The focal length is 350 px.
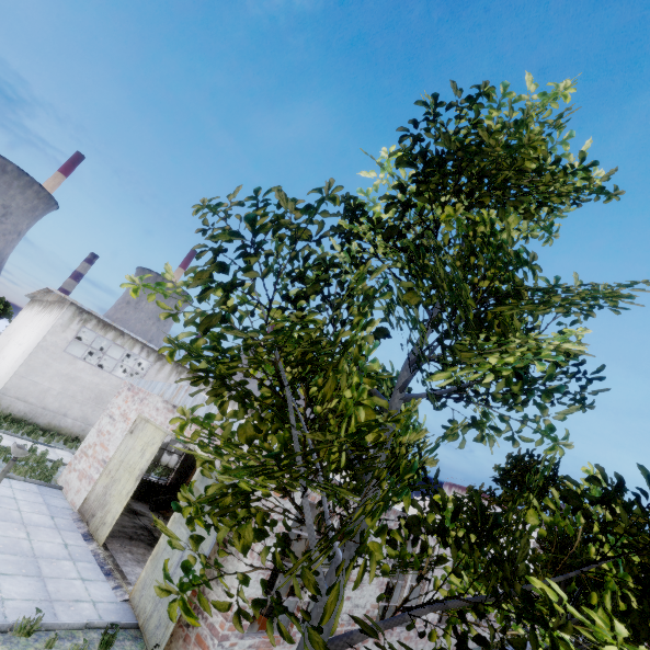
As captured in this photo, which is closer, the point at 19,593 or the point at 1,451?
the point at 19,593

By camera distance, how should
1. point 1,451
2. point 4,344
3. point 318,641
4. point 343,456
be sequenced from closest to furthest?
point 343,456, point 318,641, point 1,451, point 4,344

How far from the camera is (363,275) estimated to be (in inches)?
130

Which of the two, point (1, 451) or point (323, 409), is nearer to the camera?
point (323, 409)

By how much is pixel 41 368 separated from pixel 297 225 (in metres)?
27.6

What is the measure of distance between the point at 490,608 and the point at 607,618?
1.03 m

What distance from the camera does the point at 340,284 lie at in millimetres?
5147

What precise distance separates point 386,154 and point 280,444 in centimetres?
430

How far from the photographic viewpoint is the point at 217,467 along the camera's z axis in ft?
33.0

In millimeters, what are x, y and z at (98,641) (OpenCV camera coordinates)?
(-4919, 6875, 7655)

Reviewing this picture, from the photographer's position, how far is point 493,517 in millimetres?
2990

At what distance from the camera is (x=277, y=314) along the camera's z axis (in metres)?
3.54

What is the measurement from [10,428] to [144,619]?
17.3 m

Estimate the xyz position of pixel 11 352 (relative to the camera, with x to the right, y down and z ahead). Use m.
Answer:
(-22.83, 1.98, 25.78)

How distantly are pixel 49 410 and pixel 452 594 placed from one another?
2753 centimetres

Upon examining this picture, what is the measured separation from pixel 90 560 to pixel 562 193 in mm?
14909

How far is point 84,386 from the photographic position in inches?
968

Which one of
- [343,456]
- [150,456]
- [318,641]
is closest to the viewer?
[343,456]

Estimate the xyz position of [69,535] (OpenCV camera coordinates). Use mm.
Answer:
(-8343, 6879, 11545)

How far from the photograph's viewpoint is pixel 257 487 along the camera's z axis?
213 cm

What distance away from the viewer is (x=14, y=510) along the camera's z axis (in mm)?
11507

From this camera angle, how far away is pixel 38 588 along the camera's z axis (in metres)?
8.45

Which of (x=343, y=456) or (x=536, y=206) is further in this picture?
(x=536, y=206)
